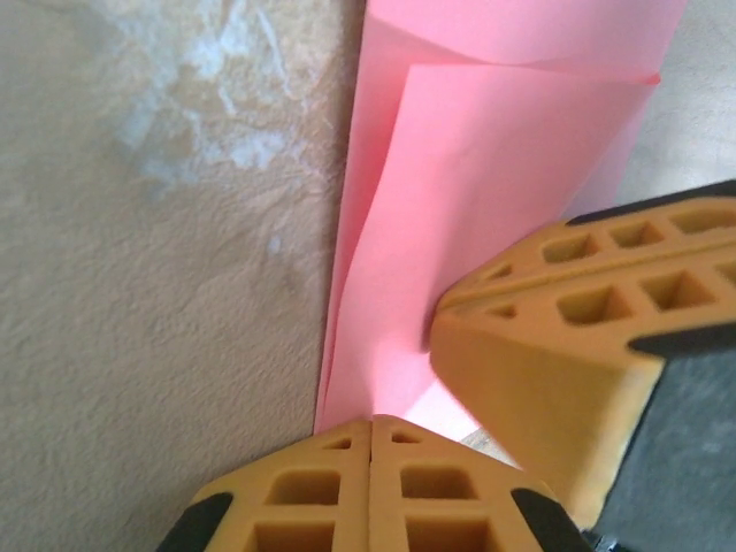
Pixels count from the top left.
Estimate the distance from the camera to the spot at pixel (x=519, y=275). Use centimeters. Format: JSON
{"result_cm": 8.6}
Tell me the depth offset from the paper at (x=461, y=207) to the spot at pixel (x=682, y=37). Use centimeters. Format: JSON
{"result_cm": 3.0}
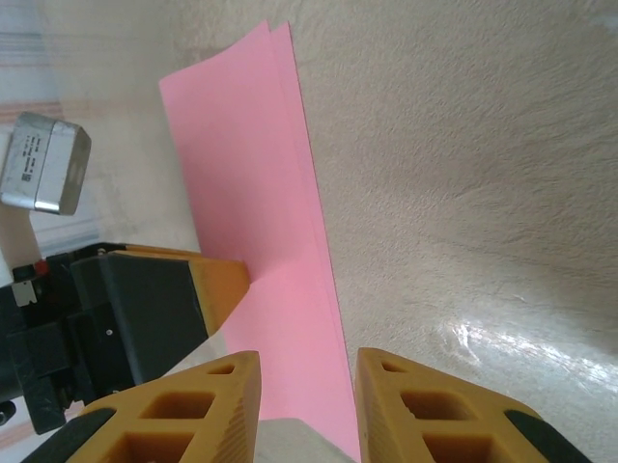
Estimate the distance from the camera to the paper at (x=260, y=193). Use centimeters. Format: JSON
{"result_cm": 18.6}
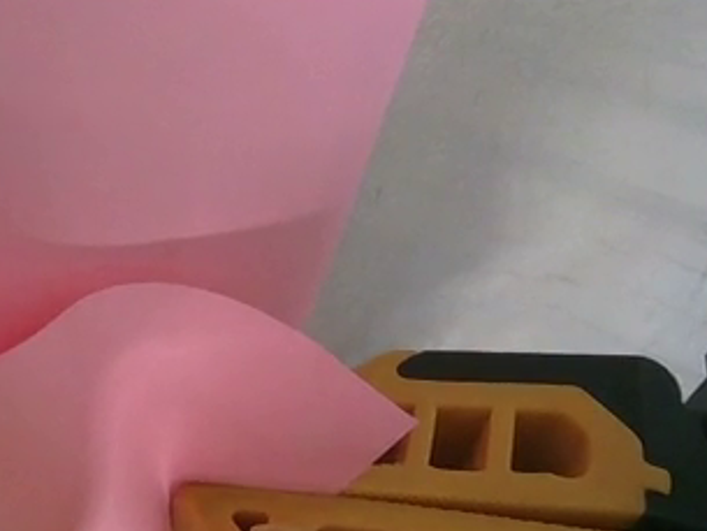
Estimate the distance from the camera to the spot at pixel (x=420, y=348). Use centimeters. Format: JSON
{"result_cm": 19.7}
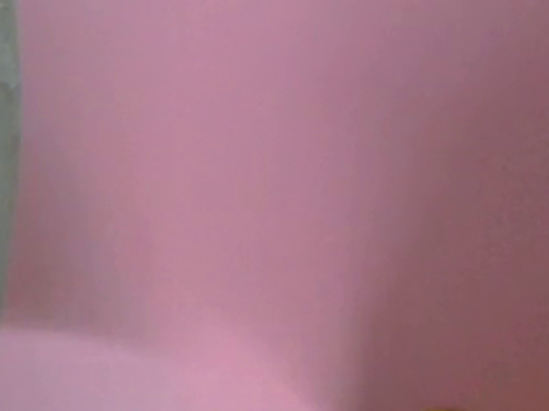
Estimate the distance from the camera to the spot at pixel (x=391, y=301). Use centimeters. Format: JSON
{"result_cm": 9.0}
